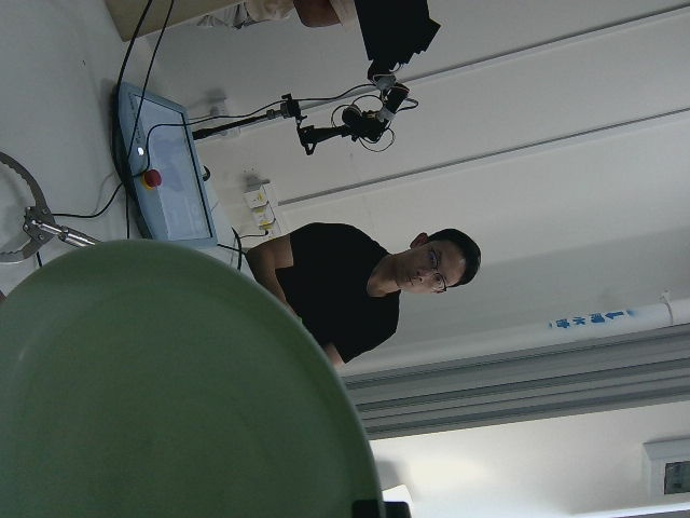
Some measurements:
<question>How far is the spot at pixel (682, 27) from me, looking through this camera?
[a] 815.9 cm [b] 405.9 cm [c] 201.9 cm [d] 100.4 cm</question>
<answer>[c] 201.9 cm</answer>
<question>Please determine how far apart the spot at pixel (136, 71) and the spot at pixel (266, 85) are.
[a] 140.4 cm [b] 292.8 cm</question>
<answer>[a] 140.4 cm</answer>
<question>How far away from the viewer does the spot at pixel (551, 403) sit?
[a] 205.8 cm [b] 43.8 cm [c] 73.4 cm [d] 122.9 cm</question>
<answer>[b] 43.8 cm</answer>
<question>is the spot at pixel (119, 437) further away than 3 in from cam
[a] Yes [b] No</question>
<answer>[a] Yes</answer>
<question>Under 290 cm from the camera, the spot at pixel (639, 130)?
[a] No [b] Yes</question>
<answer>[b] Yes</answer>
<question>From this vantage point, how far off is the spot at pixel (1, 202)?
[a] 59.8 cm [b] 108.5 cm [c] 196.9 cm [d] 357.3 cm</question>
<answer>[a] 59.8 cm</answer>
